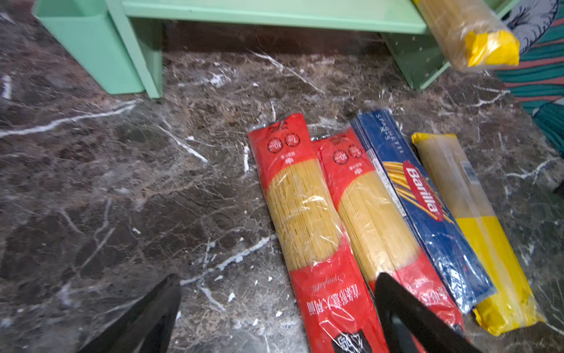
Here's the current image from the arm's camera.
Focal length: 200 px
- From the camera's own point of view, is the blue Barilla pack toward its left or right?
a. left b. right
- b.
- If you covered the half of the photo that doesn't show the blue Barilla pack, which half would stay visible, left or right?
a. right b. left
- a.
